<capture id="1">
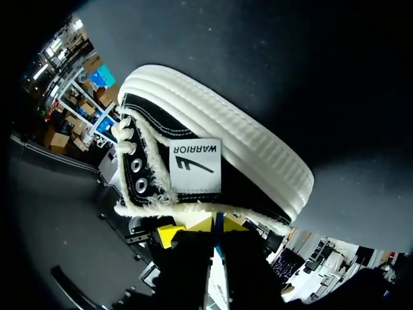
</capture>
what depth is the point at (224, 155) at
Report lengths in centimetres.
8.5 cm

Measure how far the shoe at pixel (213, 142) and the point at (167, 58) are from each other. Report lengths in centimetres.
8.3 cm

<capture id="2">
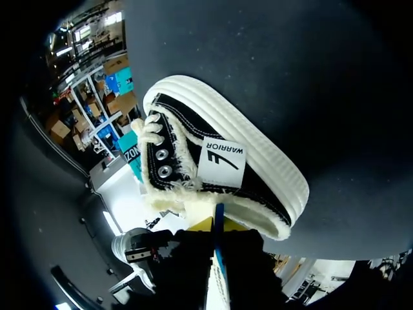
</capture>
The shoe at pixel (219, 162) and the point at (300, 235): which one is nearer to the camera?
The shoe at pixel (219, 162)

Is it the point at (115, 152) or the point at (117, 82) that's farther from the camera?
The point at (115, 152)

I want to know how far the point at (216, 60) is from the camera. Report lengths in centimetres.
9.8 cm

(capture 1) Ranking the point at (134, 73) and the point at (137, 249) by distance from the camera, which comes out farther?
The point at (137, 249)

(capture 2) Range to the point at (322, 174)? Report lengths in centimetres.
8.8 cm

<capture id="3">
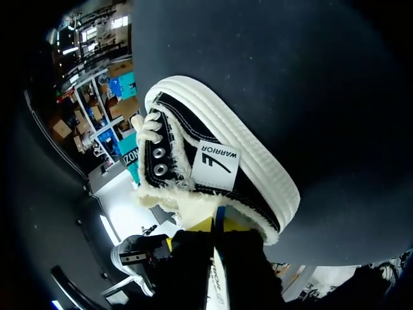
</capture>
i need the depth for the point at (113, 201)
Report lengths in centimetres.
289.5 cm

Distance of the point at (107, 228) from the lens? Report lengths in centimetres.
253.7 cm

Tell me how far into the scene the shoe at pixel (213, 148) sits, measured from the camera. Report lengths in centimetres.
10.9 cm

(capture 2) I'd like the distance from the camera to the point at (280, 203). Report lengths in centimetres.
9.4 cm

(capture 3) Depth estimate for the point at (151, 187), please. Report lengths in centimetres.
8.7 cm

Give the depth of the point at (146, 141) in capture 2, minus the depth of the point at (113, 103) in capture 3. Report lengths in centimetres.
-187.9 cm

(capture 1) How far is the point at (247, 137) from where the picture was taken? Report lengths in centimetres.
8.6 cm

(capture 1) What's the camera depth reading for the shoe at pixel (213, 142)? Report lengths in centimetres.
8.5 cm

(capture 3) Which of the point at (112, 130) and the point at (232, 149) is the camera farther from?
The point at (112, 130)

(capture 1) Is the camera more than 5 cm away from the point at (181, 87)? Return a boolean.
True

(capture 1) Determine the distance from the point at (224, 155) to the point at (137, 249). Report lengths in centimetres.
413.8 cm

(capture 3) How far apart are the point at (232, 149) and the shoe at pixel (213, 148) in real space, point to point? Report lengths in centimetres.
1.6 cm

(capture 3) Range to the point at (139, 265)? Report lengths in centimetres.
12.8 cm

